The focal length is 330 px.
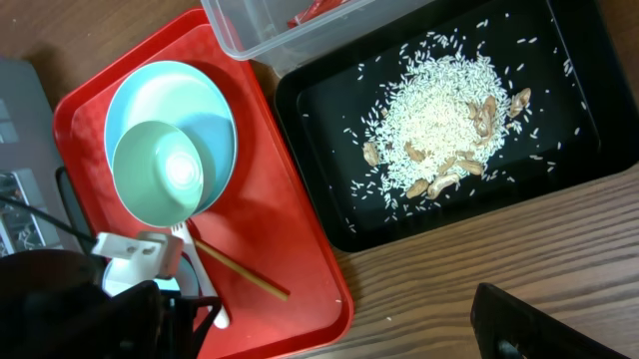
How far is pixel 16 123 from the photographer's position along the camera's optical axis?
0.40m

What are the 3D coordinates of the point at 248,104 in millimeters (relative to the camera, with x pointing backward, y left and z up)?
(-369, 78, 85)

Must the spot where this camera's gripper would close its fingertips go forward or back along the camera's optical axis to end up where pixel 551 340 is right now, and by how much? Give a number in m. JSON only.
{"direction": "back", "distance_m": 0.031}

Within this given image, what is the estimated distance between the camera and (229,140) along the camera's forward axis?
37.4 cm

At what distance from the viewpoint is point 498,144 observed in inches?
12.01

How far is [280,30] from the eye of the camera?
35.0cm

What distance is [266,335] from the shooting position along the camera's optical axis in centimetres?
39.5

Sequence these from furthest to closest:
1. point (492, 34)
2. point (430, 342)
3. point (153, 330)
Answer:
point (430, 342), point (492, 34), point (153, 330)

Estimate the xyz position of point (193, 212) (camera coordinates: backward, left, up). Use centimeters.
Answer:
(-35.2, 13.4, -3.7)

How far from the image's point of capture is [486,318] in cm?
8.7

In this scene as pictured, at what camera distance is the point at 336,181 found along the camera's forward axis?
0.35 metres

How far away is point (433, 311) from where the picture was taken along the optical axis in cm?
34.2

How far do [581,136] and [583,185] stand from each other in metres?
0.05

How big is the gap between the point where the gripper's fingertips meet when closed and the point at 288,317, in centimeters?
32.0

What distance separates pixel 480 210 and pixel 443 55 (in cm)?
15.2

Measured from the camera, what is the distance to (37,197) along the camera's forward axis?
395 mm

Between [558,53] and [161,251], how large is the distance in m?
0.40

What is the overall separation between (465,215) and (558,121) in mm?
119

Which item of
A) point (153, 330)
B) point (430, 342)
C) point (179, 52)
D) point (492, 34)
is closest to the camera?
point (153, 330)

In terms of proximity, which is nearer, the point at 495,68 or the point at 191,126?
the point at 495,68

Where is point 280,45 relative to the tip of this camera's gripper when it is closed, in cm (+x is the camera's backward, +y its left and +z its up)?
(-16.0, 2.8, 14.0)

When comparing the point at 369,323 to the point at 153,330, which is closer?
the point at 153,330

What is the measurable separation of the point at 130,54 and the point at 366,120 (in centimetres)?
29.5

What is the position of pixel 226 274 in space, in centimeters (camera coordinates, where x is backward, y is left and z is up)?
(-40.0, 11.2, -11.9)

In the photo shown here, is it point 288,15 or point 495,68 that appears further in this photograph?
point 288,15

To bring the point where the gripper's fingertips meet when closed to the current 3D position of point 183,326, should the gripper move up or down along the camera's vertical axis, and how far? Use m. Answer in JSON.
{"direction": "down", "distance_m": 0.099}

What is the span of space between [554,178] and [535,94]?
0.08 meters
